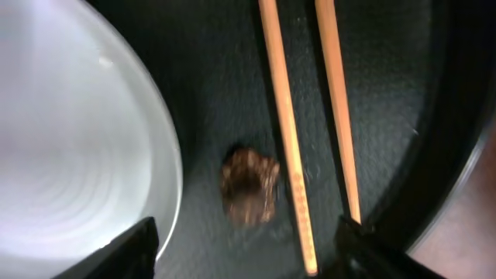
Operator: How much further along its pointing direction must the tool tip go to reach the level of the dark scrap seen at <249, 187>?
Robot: Approx. 1.7 in.
